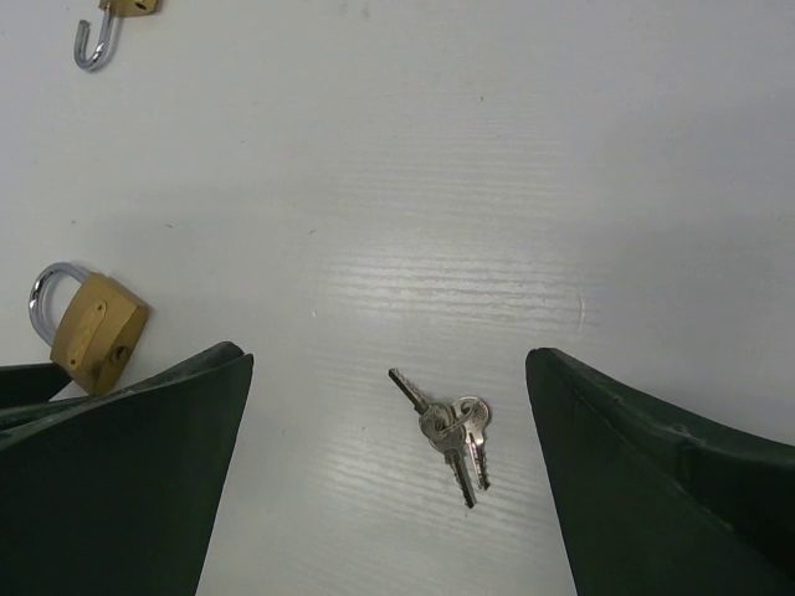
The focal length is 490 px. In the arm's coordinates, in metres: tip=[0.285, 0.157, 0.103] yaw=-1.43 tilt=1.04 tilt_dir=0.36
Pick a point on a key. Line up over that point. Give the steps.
Key: pixel (470, 409)
Going straight down, the gripper lands at: (458, 356)
Offset right in the picture ≈ 0.007 m
Offset up in the picture ≈ -0.024 m
Picture right, in the arm's axes = (cos(yaw), sin(yaw)) = (cos(-1.43), sin(-1.43)) = (0.140, -0.990)
Picture up, in the arm's axes = (-sin(yaw), cos(yaw)) = (0.990, 0.140)
Move = offset right * picture right + offset up * picture up = 0.007 * (0.140, -0.990) + (-0.024) * (0.990, 0.140) = (-0.023, -0.010) m
Target = tip + move = (0.285, 0.157) + (-0.023, -0.010) = (0.262, 0.147) m
Distance to move = sqrt((-0.023)^2 + (-0.010)^2) = 0.025 m
Lined up already (within 0.02 m)? 0.025 >= 0.02, so no
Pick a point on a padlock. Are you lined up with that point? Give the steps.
Padlock: pixel (92, 342)
Going straight down, the gripper lands at: (458, 356)
Offset right in the picture ≈ -0.233 m
Offset up in the picture ≈ 0.009 m
Picture right, in the arm's axes = (cos(yaw), sin(yaw)) = (cos(-1.43), sin(-1.43)) = (0.140, -0.990)
Picture up, in the arm's axes = (-sin(yaw), cos(yaw)) = (0.990, 0.140)
Move = offset right * picture right + offset up * picture up = -0.233 * (0.140, -0.990) + 0.009 * (0.990, 0.140) = (-0.024, 0.232) m
Target = tip + move = (0.285, 0.157) + (-0.024, 0.232) = (0.261, 0.389) m
Distance to move = sqrt((-0.024)^2 + 0.232^2) = 0.233 m
Lined up (within 0.02 m)? 0.233 >= 0.02, so no
